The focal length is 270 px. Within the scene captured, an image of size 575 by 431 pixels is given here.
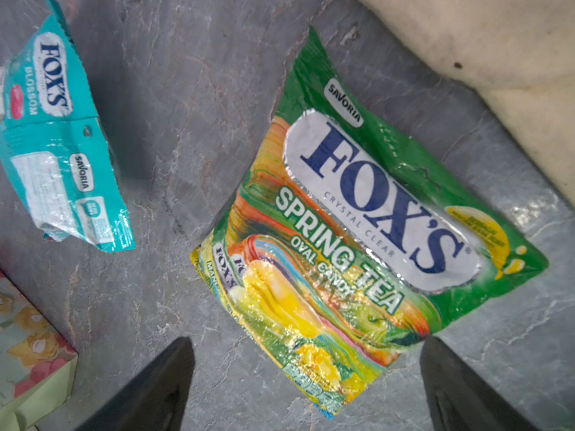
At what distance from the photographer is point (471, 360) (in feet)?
0.462

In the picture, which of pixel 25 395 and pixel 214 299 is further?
pixel 25 395

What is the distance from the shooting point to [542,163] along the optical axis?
0.320ft

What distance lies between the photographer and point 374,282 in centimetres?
11.5

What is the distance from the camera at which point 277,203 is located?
0.127 meters

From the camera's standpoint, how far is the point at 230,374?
0.235m

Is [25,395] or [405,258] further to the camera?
[25,395]

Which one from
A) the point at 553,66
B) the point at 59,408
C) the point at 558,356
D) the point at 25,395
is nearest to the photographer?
the point at 553,66

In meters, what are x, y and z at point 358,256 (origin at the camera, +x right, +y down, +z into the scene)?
(0.031, 0.017, 0.115)

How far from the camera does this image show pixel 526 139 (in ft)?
0.318

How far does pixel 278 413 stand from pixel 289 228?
17.3 cm

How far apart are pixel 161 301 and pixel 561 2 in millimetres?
295

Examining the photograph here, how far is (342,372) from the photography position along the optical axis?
14.6 cm

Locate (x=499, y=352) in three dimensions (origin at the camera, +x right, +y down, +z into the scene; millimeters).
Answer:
(110, 66, 133)

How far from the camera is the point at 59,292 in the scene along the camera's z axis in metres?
0.328

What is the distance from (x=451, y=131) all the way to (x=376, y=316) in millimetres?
86

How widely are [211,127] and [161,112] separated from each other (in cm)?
4.3

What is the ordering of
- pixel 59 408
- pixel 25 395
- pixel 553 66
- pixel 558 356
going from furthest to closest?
pixel 59 408, pixel 25 395, pixel 558 356, pixel 553 66

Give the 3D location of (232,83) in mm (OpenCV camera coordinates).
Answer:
(-32, -73, 154)

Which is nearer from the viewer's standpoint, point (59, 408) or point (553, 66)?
point (553, 66)

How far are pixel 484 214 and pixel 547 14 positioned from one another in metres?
0.067

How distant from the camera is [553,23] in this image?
3.15 inches

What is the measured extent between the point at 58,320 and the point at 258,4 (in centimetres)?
40.5
